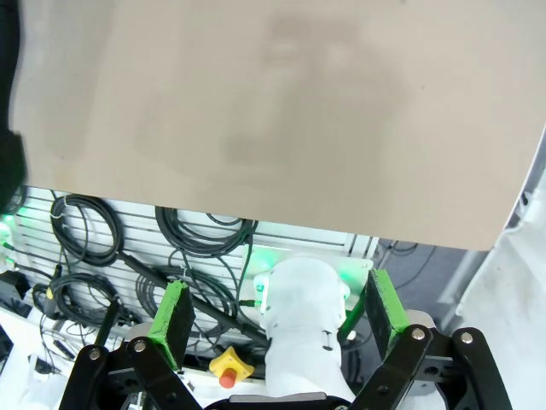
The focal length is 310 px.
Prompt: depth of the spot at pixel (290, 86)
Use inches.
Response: It's about 10.9 in away.

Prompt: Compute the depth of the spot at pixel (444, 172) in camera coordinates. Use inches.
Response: It's 12.2 in away.

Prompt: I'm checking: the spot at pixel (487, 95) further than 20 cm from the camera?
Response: yes

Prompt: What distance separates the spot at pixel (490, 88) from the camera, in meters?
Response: It's about 0.253 m away.

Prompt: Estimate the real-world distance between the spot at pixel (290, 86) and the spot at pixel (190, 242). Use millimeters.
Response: About 369 mm apart.

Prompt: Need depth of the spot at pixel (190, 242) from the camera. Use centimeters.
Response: Roughly 55.6 cm from the viewpoint.

